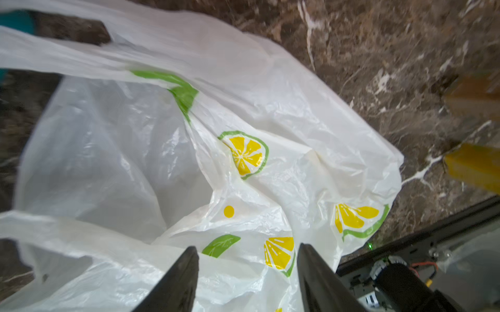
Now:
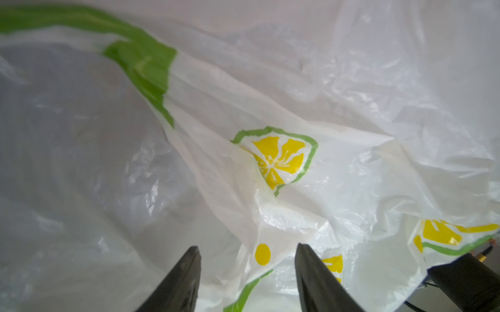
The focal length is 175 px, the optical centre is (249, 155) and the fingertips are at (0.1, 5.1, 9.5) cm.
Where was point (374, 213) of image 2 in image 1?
[311, 204]
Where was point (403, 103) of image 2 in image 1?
[310, 127]
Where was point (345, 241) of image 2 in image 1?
[295, 227]
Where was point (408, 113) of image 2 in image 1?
[315, 134]
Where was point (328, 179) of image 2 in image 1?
[278, 174]
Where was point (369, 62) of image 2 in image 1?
[289, 104]
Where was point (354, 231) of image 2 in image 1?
[302, 222]
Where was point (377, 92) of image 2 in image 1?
[296, 120]
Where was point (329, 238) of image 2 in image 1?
[283, 223]
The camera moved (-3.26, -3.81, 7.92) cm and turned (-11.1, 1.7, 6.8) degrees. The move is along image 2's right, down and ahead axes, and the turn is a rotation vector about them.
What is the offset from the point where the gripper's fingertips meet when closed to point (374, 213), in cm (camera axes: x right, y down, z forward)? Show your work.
Match in image 1: (311, 204)
Lens distortion: small
Corrected for the turn = (311, 204) rotated by (11.1, -1.7, -6.8) degrees = (307, 162)
Shift in x = 307 - 374 = -67 px
Pixels from centre = 307 - 249 = 58 px
Depth = (focal length · move right - pixels from centre · move ahead) / shift = (175 · (-3.26) - 58 · 7.92) / (-67) = (-570.5 - 459.36) / (-67) = -1029.86 / (-67) = 15.4 cm
Right of the camera ≈ 11.0 cm
Down from the camera ≈ 4.8 cm
Offset = (right, down, depth) - fingertips = (11.0, 4.8, 15.4) - (0.1, 5.1, 9.5) = (10.9, -0.3, 5.9) cm
Between the fingers? no
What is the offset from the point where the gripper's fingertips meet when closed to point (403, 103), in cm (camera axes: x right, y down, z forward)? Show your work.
Match in image 1: (310, 127)
Lens distortion: small
Corrected for the turn = (310, 127) rotated by (11.1, -1.7, -6.8) degrees = (301, 84)
Shift in x = 301 - 403 = -102 px
Pixels from centre = 301 - 249 = 52 px
Depth = (focal length · move right - pixels from centre · move ahead) / shift = (175 · (-3.26) - 52 · 7.92) / (-102) = (-570.5 - 411.84) / (-102) = -982.34 / (-102) = 9.6 cm
Right of the camera ≈ 8.5 cm
Down from the camera ≈ -2.7 cm
Offset = (right, down, depth) - fingertips = (8.5, -2.7, 9.6) - (0.1, 5.1, 9.5) = (8.4, -7.8, 0.1) cm
Between the fingers? no
